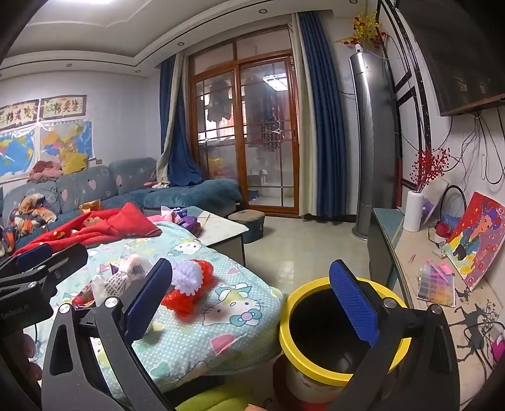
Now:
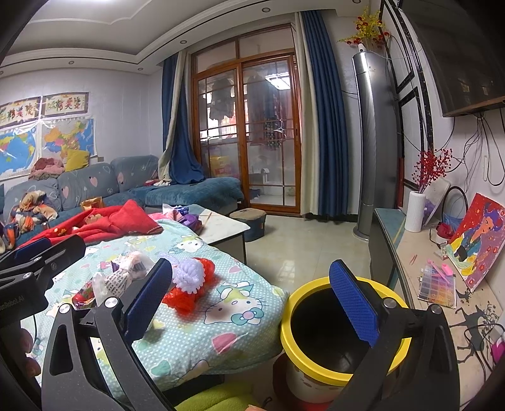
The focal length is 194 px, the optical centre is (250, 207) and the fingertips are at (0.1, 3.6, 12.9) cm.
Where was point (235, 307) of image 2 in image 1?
[234, 308]
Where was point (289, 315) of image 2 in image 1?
[288, 316]
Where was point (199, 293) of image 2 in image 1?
[198, 295]
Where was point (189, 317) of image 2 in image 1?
[188, 319]
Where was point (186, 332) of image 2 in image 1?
[185, 334]
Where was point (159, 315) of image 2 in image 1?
[158, 317]
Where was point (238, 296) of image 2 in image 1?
[236, 297]
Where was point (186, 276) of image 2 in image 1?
[184, 278]
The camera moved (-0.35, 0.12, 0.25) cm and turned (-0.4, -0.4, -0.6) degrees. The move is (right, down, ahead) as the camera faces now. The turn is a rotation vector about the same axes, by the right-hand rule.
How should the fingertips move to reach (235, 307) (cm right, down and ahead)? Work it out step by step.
In image 1: (234, 308)
Lens distortion: too large to triangulate
Estimated depth ≈ 27.7 cm
Right of the camera ≈ -2.4 cm
Down from the camera ≈ 15.6 cm
Offset = (right, down, depth) - fingertips = (-2.4, 15.6, 27.7) - (0.1, 3.6, 12.9) = (-2.5, 12.0, 14.8) cm
Would the fingertips close on that exact spot? no
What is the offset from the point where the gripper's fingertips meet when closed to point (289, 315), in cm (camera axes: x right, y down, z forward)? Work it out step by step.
In image 1: (288, 316)
Lens distortion: too large to triangulate
Estimated depth ≈ 30.4 cm
Right of the camera ≈ 7.0 cm
Down from the camera ≈ 19.2 cm
Offset = (right, down, depth) - fingertips = (7.0, 19.2, 30.4) - (0.1, 3.6, 12.9) = (6.9, 15.6, 17.5) cm
Would the fingertips close on that exact spot? no
